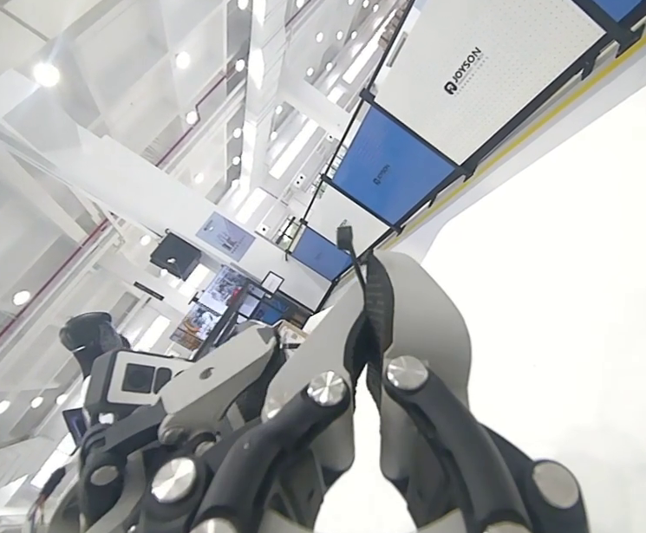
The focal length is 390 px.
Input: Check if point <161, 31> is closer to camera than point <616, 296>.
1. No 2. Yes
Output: 1.
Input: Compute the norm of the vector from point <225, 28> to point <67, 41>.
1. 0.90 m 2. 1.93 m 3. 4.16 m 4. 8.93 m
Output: 2.
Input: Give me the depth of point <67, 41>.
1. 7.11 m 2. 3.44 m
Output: 2.
